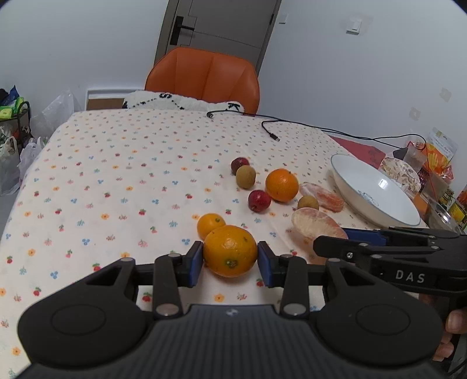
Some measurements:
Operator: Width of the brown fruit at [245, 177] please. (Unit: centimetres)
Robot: 2.4 centimeters
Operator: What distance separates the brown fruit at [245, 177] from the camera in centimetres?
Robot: 26.2 centimeters
